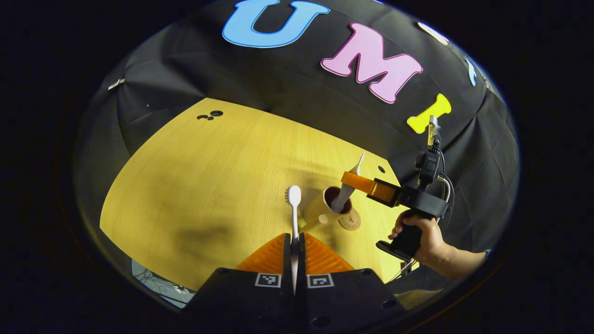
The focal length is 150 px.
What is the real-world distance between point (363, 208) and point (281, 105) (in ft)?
1.81

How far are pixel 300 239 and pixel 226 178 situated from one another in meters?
0.27

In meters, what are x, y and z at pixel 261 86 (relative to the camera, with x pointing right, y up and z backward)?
(-0.136, 0.373, -0.488)

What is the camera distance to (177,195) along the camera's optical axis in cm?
24.1

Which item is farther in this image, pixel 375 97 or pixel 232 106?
pixel 232 106

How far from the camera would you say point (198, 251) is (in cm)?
19.1

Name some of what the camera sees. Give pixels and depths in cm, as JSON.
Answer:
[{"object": "counter", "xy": [195, 185], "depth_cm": 27.8}, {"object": "coaster", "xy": [350, 220], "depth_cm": 39.0}, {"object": "toothpaste", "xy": [341, 198], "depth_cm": 28.0}, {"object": "toothbrush", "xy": [294, 208], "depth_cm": 15.0}, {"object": "cup", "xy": [325, 208], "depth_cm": 27.6}]

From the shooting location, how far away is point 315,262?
0.08m

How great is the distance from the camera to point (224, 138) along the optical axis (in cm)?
41.3

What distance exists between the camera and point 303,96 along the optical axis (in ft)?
1.72

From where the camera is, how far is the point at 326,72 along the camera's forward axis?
1.354ft

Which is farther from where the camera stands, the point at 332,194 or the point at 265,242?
the point at 332,194

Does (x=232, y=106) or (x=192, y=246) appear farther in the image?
(x=232, y=106)

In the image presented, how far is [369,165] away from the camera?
0.66 m

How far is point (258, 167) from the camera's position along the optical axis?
39.4 centimetres

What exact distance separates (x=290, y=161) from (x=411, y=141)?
2.335 feet

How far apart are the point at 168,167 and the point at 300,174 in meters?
0.37

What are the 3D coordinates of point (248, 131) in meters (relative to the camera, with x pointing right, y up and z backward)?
(-0.166, 0.155, -0.483)
